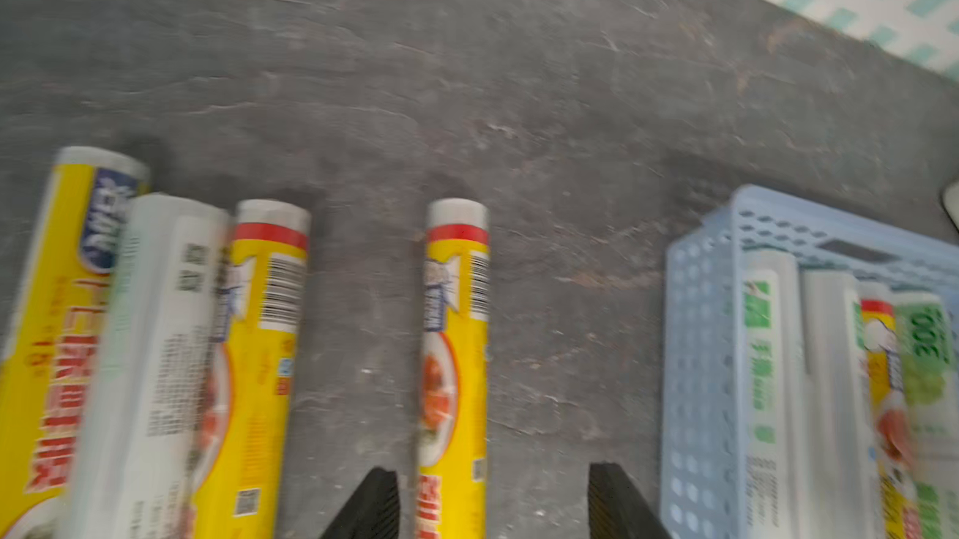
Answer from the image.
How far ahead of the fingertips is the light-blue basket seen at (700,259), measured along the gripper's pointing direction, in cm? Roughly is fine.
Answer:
19 centimeters
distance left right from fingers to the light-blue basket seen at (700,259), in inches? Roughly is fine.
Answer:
Right: 6 inches
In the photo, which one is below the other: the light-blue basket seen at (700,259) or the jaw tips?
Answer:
The jaw tips
